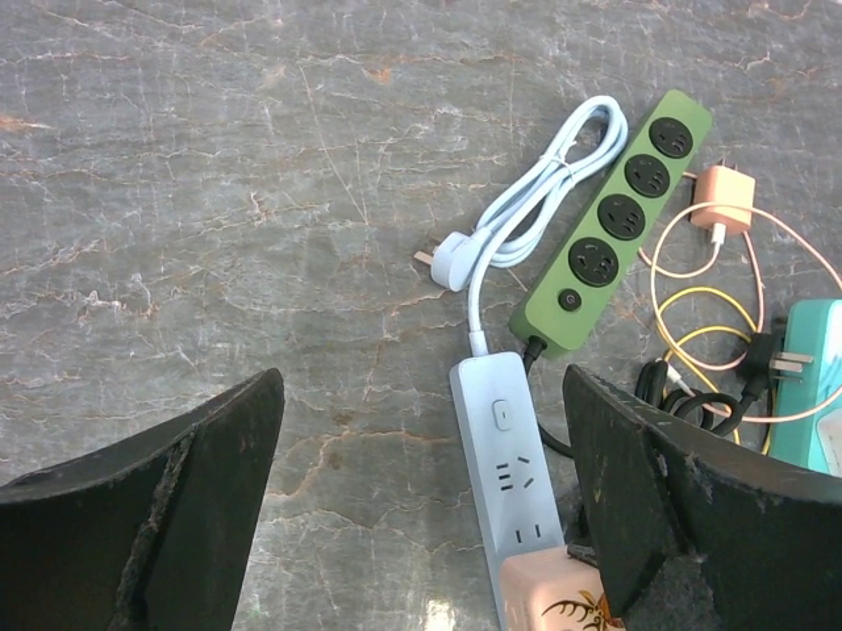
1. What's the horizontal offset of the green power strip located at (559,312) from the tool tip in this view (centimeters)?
right by 8.8 cm
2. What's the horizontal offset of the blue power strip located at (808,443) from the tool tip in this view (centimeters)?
right by 27.2 cm
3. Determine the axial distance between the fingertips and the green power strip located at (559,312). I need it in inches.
5.4 in
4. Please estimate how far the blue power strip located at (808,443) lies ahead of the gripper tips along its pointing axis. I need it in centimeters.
8.0 cm
